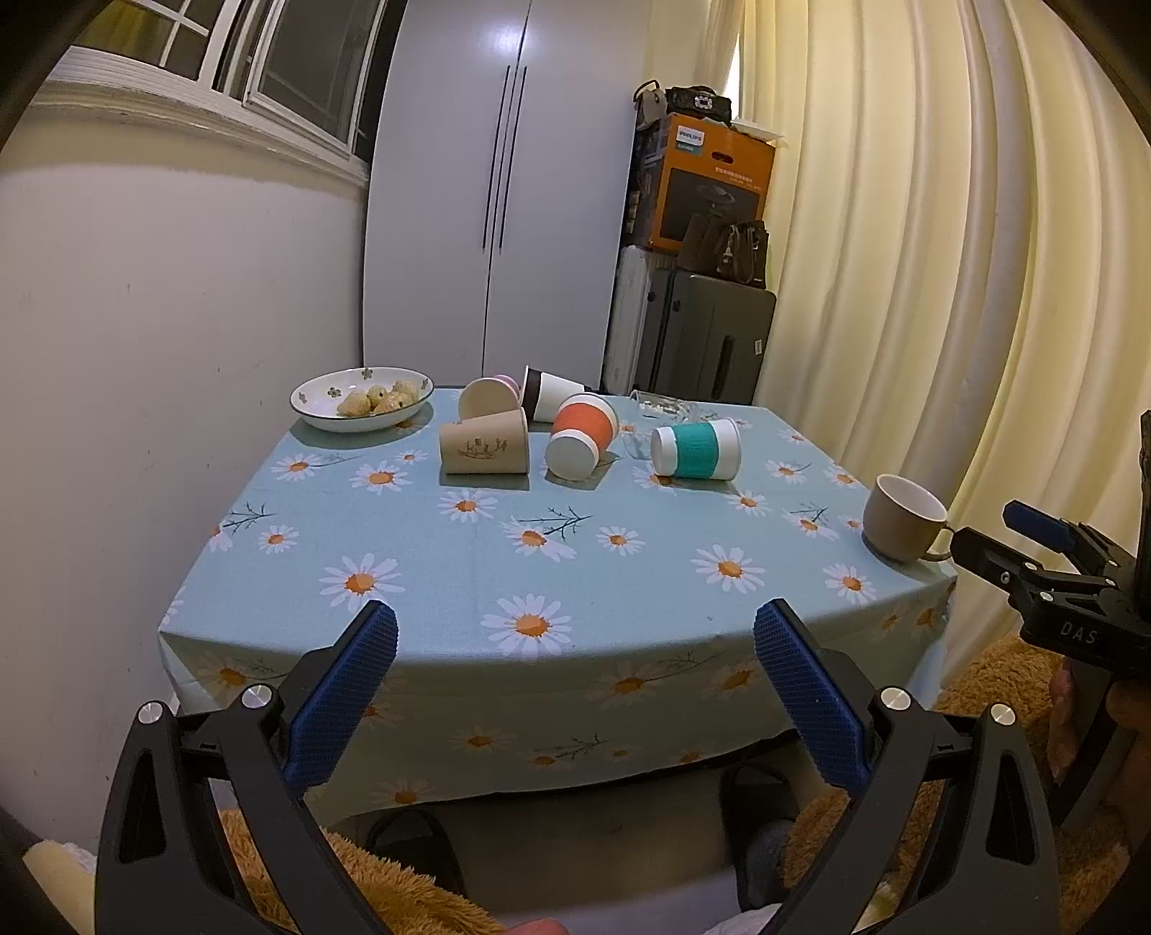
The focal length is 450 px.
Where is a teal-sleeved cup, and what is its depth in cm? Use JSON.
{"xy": [694, 449], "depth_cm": 47.3}
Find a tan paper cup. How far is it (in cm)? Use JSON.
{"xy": [483, 451], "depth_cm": 42.4}
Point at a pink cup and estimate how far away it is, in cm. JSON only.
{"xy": [489, 395], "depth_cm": 51.2}
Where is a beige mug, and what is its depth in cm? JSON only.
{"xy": [903, 518], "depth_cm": 37.0}
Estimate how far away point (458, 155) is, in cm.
128.1
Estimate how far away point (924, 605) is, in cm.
37.7
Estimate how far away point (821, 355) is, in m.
1.192
